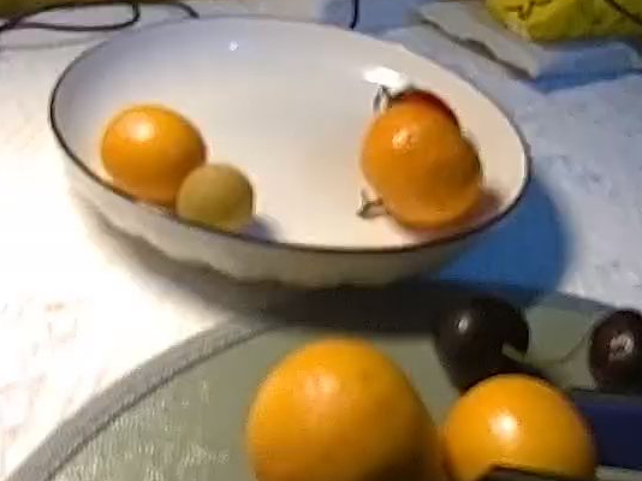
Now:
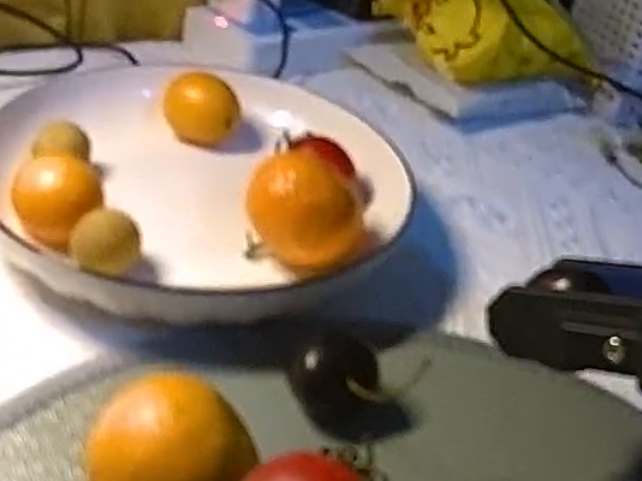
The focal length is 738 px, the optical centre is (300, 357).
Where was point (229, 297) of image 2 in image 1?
[361, 258]
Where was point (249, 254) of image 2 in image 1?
[363, 213]
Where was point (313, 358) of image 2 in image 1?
[465, 322]
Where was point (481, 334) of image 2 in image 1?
[598, 295]
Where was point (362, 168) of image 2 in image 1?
[467, 125]
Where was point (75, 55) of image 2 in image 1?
[131, 12]
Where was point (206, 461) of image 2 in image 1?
[400, 433]
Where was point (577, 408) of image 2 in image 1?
out of view
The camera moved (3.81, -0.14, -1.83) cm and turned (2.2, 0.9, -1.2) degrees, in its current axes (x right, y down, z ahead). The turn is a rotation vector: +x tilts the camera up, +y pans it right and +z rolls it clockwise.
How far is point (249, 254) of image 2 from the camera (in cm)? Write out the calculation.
Match in image 1: (363, 213)
Lens distortion: small
Without the rotation = (363, 213) rotated by (-2.2, -0.9, 1.2) degrees = (354, 244)
Parallax in x = 354 - 249 = 105 px
Pixels from centre = 354 - 300 = 54 px
Depth = (focal length * move right - pixels from centre * move ahead) / parallax = (738 * 3.81 - 54 * (-1.83)) / 105 = (2811.78 - (-98.82)) / 105 = 2910.6 / 105 = 27.7 cm
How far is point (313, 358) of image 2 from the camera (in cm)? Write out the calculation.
Match in image 1: (465, 322)
Lens distortion: small
Without the rotation = (465, 322) rotated by (-2.2, -0.9, 1.2) degrees = (453, 354)
Parallax in x = 453 - 313 = 140 px
Pixels from centre = 453 - 300 = 153 px
Depth = (focal length * move right - pixels from centre * move ahead) / parallax = (738 * 3.81 - 153 * (-1.83)) / 140 = (2811.78 - (-279.99)) / 140 = 3091.77 / 140 = 22.1 cm
